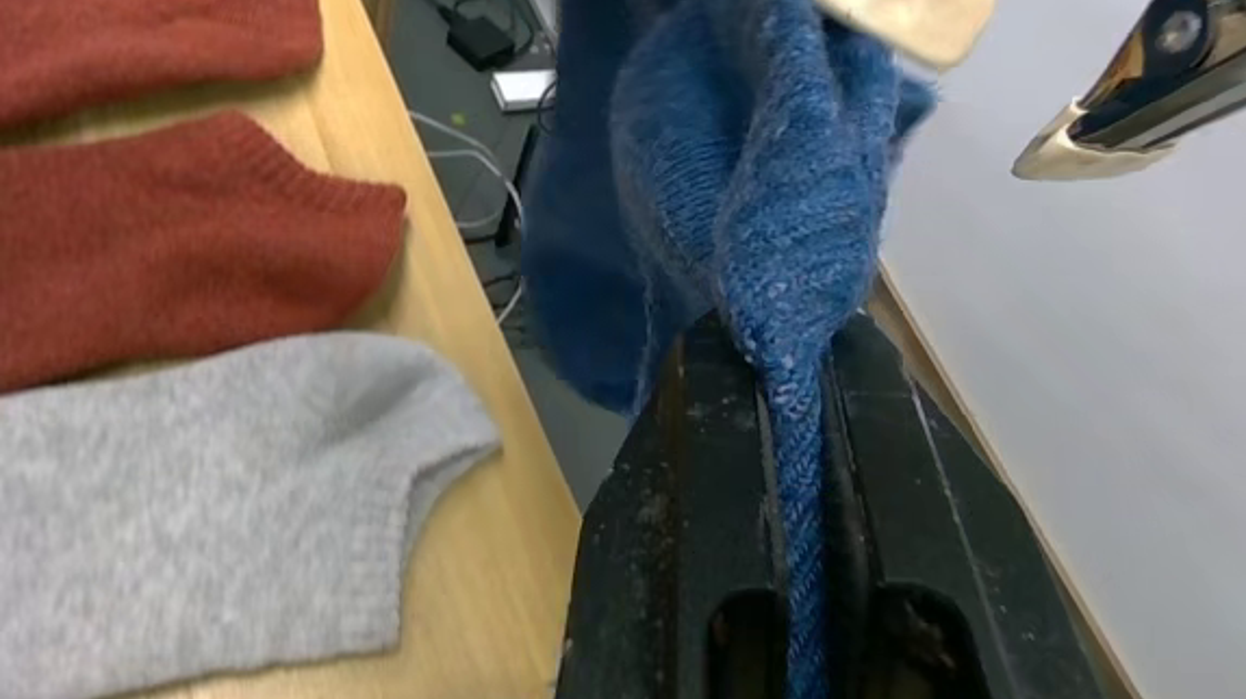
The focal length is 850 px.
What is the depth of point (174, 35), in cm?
28.3
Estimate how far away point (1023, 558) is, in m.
0.062
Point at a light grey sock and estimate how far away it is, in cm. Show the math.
Location: (213, 513)
Opposite edges: (203, 360), (266, 664)
Size in the image = sqrt((266 - 203)**2 + (664 - 360)**2) = 310 px
Actual size ~ 8.0 cm
Distance = focal length * actual size / size in the image = 850 * 8.0 / 310 = 21.9 cm
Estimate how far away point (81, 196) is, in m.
0.244
